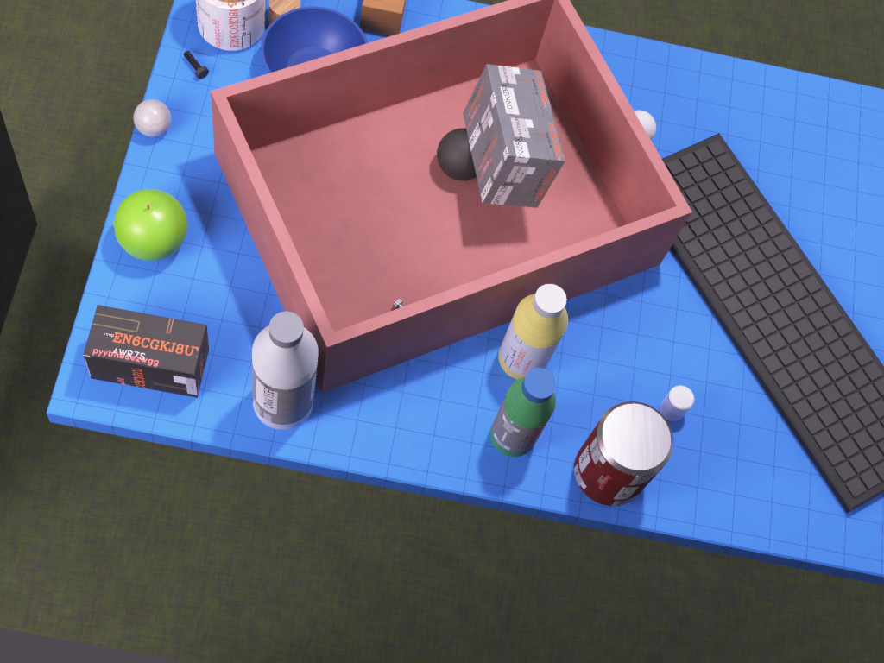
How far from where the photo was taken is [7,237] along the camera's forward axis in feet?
7.05

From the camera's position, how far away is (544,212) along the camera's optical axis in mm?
1457

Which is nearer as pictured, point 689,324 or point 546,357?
point 546,357

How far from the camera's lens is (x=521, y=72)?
1385 mm

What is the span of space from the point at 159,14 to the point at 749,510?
5.384 feet

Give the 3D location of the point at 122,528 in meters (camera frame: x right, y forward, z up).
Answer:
(-0.510, 2.116, -0.314)

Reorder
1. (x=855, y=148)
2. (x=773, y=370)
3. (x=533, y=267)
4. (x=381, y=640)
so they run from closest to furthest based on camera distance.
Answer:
(x=533, y=267) → (x=773, y=370) → (x=855, y=148) → (x=381, y=640)

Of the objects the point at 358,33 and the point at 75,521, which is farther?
the point at 75,521

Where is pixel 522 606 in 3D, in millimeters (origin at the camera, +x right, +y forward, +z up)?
(131, 2147, -445)

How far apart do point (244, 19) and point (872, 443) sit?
805mm

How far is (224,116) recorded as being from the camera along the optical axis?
1321mm

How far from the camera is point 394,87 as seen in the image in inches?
57.35

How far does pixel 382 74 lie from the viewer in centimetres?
142.1

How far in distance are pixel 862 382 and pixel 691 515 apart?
0.800 ft

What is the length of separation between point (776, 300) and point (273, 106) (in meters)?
0.58

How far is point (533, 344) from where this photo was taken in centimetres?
129.2

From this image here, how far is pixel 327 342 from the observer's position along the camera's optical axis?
123.7 cm

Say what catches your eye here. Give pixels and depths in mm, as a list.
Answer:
- can [623,453]: 1240 mm
- bottle [534,331]: 1278 mm
